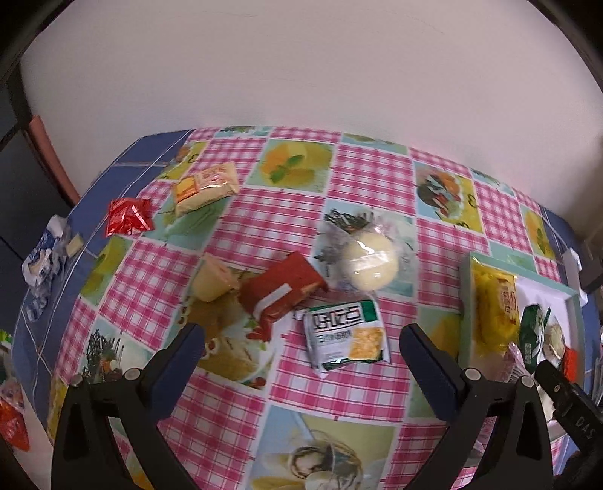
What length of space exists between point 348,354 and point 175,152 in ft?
1.597

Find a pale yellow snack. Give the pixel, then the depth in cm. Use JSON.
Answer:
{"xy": [213, 281], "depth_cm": 20.8}

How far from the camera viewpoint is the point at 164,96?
381 millimetres

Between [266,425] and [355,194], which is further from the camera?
[355,194]

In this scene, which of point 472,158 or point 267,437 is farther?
point 472,158

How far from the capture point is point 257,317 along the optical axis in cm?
20.3

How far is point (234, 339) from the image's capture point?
207 mm

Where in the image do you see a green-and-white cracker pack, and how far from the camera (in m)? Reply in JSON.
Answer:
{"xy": [345, 334], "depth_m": 0.181}

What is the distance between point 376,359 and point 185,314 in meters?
0.192

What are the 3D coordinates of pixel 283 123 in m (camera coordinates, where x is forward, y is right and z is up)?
(0.392, -0.032, 0.259)

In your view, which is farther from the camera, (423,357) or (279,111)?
(279,111)

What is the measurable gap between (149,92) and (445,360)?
27.26 inches

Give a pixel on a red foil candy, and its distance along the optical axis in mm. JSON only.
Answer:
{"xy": [128, 217], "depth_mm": 260}

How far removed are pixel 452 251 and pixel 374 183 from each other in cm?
14.6

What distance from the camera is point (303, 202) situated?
298mm

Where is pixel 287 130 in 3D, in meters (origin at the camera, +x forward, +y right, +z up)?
(0.382, -0.023, 0.235)

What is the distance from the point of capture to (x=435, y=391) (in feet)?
0.218

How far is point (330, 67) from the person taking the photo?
0.283 m

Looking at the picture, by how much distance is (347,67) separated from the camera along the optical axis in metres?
0.274

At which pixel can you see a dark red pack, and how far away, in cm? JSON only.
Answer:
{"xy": [281, 292], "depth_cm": 20.5}

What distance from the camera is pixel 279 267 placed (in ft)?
0.718

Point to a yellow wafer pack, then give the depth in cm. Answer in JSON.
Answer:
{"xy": [205, 187], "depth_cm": 27.5}
